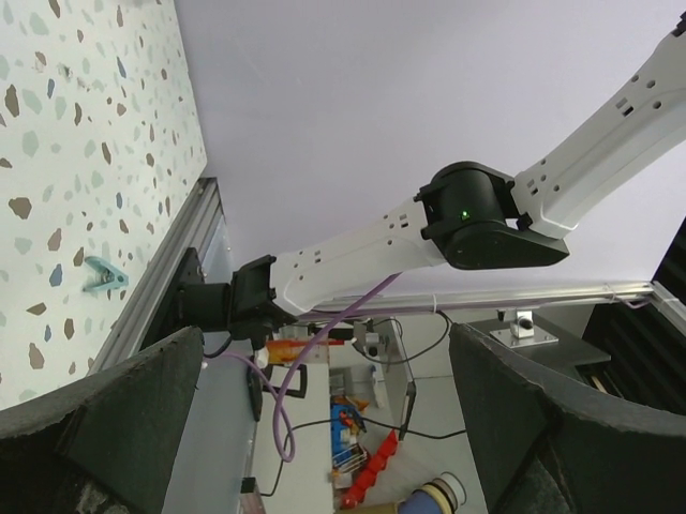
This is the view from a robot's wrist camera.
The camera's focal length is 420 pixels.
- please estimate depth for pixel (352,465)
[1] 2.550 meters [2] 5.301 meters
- [1]
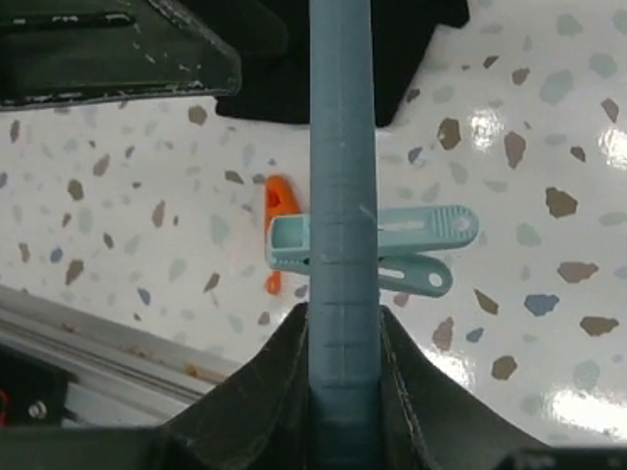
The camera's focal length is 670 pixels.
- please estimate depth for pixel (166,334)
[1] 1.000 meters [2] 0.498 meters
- [2]
